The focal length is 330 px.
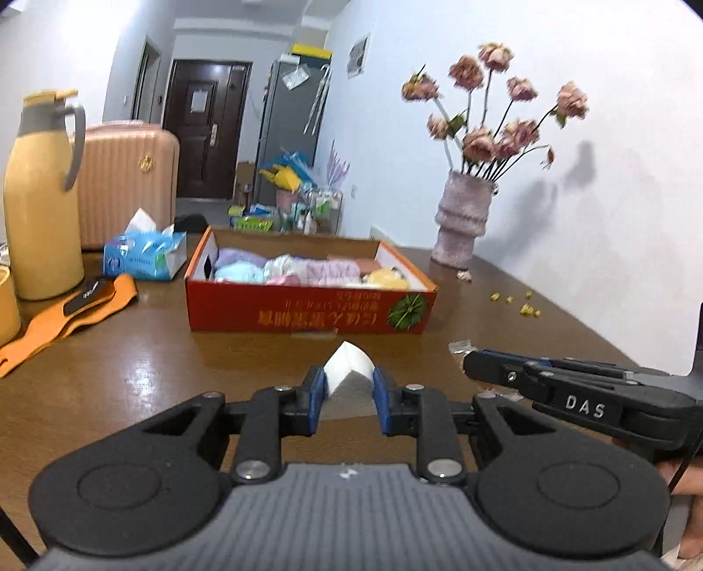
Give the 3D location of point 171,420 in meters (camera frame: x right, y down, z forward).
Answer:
(-0.049, 0.035, 0.076)

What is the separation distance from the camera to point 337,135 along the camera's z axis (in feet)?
7.737

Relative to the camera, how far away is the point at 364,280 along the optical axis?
522mm

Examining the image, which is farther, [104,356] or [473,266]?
[473,266]

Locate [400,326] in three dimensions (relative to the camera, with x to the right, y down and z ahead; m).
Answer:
(0.067, 0.045, 0.443)

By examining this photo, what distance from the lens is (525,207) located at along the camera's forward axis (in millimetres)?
802

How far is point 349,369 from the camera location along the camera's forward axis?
0.450ft

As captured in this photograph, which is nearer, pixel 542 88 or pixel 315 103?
pixel 542 88

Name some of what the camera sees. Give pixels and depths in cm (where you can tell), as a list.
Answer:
- blue tissue pack [143,257]: 43.8 cm
- red cardboard box [307,314]: 39.4 cm
- pink vase [462,219]: 73.8 cm
- orange strap [66,316]
- brown wooden table [131,374]: 27.3 cm
- white wedge sponge [346,362]: 14.1 cm

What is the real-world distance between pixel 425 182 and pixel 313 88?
2.067 m

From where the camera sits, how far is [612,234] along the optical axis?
551 mm

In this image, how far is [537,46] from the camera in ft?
2.111

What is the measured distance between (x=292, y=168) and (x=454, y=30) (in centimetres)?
188.2

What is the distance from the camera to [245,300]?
363 mm

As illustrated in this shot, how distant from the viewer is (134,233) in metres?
0.446

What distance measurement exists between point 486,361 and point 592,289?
642mm

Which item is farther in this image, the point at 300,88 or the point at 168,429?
the point at 300,88

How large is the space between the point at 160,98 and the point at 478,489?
191.21 inches
